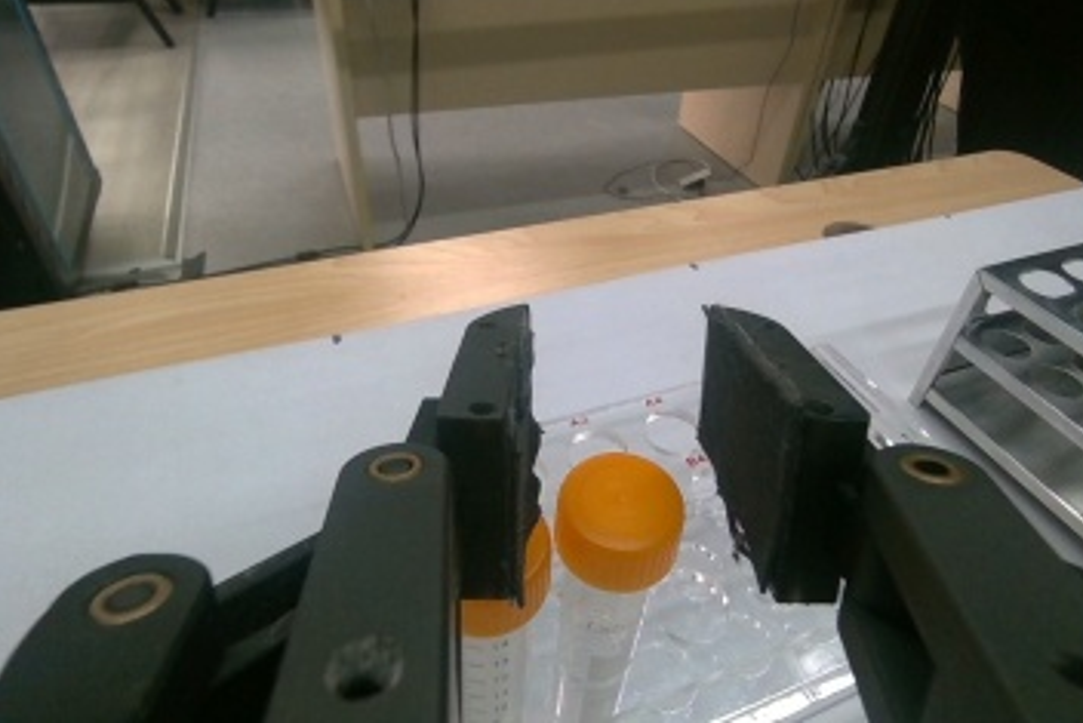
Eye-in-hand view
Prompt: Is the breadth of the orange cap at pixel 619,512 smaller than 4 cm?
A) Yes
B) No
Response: A

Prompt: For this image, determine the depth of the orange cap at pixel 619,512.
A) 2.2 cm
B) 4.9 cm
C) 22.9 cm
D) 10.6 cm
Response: D

